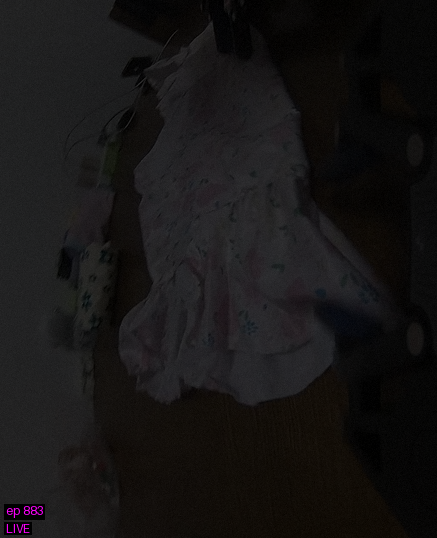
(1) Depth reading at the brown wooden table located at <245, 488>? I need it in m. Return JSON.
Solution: {"result_m": 0.220}
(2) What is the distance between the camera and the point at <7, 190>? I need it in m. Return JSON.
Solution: {"result_m": 0.677}
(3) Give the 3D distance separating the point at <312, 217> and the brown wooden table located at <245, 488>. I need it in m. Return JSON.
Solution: {"result_m": 0.219}
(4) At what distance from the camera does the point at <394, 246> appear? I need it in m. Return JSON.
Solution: {"result_m": 0.149}
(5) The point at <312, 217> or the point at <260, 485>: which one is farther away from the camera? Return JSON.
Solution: {"result": "point at <260, 485>"}
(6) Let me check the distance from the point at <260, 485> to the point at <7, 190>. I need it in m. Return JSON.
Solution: {"result_m": 0.825}
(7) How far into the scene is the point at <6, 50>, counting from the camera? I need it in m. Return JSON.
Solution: {"result_m": 0.723}
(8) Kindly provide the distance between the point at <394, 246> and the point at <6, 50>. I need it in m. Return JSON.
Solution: {"result_m": 1.239}
